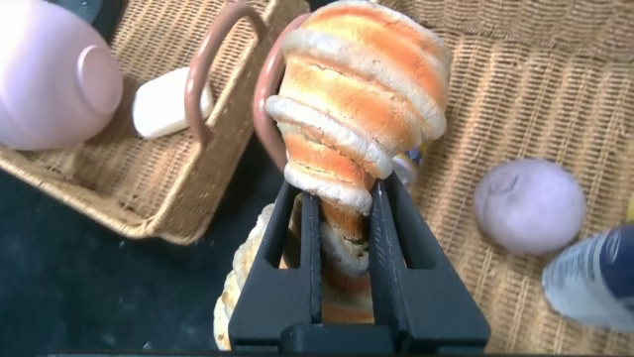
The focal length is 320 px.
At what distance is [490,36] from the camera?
29.4 cm

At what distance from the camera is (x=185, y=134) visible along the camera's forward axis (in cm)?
35.3

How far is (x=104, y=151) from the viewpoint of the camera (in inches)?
14.61

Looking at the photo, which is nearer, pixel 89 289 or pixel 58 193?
pixel 58 193

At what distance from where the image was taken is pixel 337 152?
0.098 metres

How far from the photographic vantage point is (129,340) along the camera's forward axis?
301mm

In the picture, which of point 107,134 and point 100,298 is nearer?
point 100,298

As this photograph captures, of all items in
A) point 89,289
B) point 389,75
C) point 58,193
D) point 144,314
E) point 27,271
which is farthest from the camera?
point 27,271

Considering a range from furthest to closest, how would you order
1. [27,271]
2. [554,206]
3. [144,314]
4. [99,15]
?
[99,15] > [27,271] > [144,314] > [554,206]

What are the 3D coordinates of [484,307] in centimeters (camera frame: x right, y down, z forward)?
(12.9, 9.5, 24.1)

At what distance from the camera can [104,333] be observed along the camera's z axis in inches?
12.14

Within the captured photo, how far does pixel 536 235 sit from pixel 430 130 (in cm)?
15.2

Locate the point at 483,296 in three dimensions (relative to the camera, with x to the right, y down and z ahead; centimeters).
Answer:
(13.0, 8.7, 24.4)

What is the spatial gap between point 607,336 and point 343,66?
0.269 metres

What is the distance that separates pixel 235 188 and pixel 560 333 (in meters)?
0.290

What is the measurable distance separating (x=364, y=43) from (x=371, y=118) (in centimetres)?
2.3

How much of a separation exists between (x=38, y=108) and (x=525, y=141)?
41.8 cm

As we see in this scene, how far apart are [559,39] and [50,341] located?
1.804 ft

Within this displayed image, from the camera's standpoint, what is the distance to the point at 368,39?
3.80 inches

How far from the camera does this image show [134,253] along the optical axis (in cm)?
32.9

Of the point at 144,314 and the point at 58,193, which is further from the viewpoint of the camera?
the point at 144,314

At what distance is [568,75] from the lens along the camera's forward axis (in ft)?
0.885

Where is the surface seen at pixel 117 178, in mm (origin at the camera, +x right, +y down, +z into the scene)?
(-219, -3, 355)
